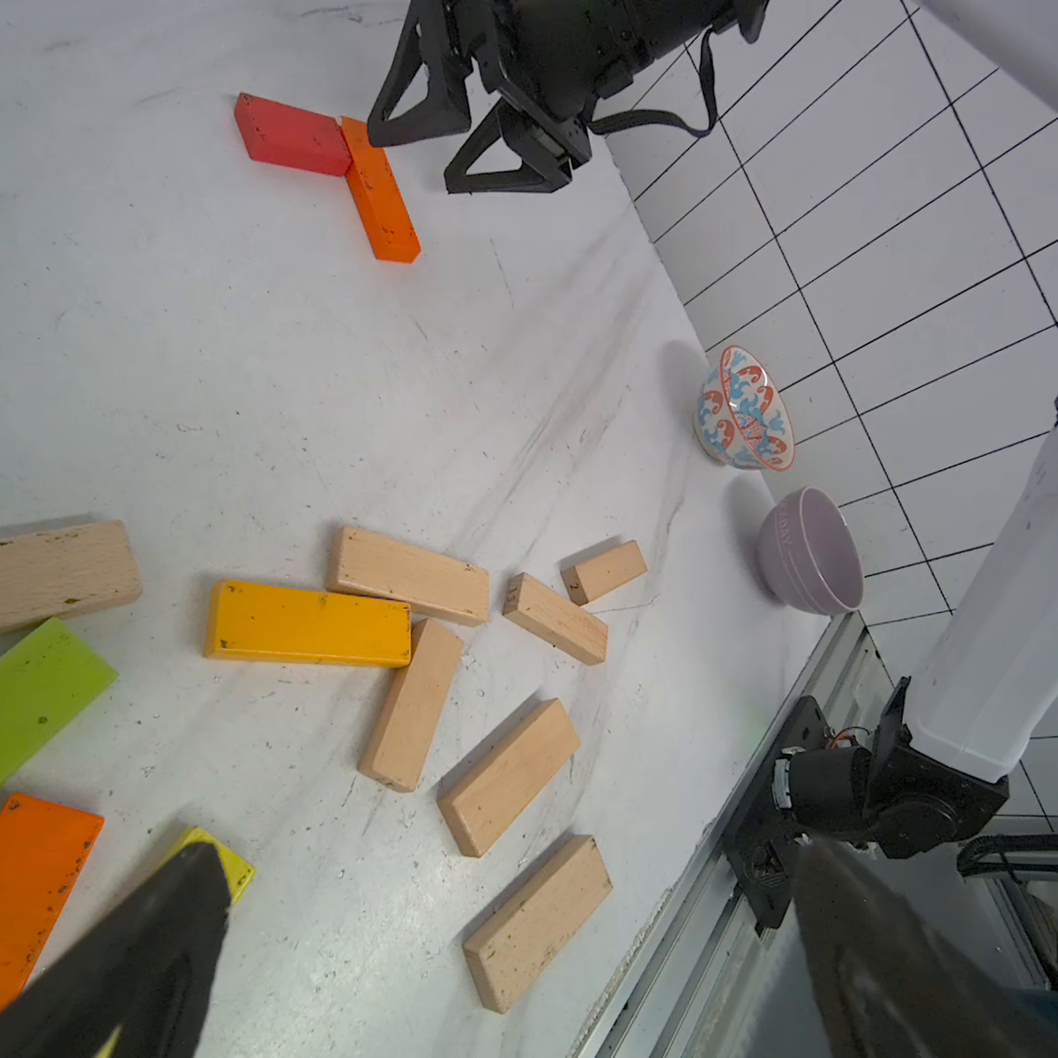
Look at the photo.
| depth to the yellow rectangular wooden block at column 269, row 622 | 254 mm. |
| approx. length of the yellow rectangular wooden block at column 269, row 622 | 91 mm. |
